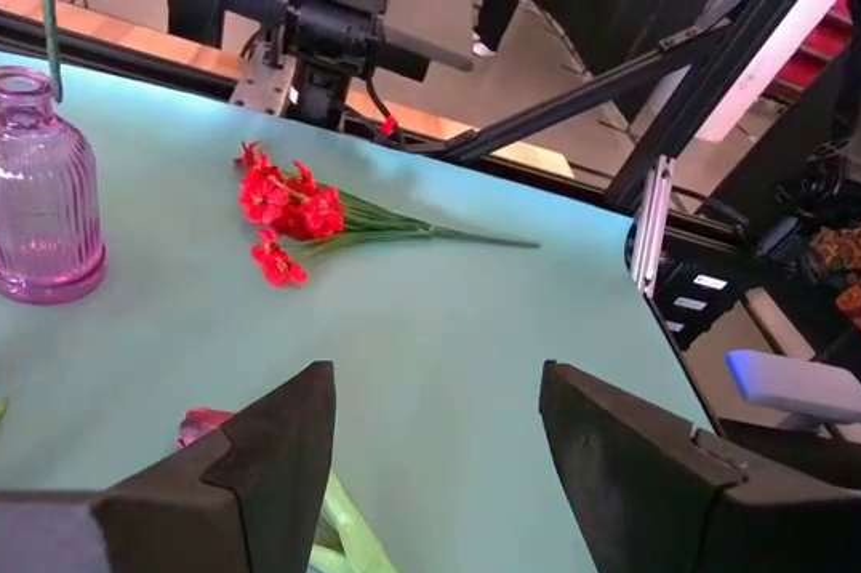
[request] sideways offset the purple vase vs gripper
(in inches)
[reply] Left by 7.7 inches
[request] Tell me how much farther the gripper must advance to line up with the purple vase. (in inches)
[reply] 6.6 inches
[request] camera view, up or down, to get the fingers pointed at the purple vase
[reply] Up
